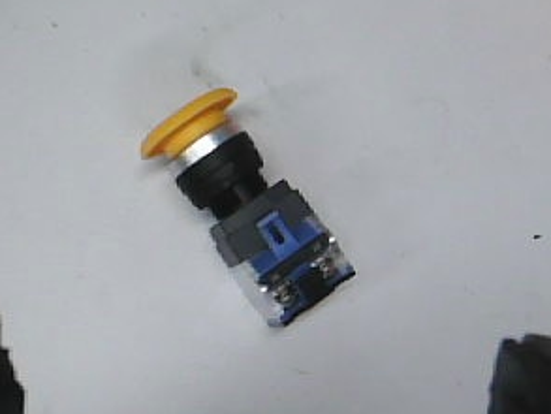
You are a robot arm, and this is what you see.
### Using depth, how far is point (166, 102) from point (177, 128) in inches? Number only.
1.8

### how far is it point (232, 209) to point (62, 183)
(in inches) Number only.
2.7

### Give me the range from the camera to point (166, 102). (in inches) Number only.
13.3

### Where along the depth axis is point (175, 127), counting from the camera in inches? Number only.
11.5

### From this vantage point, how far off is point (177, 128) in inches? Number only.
11.6

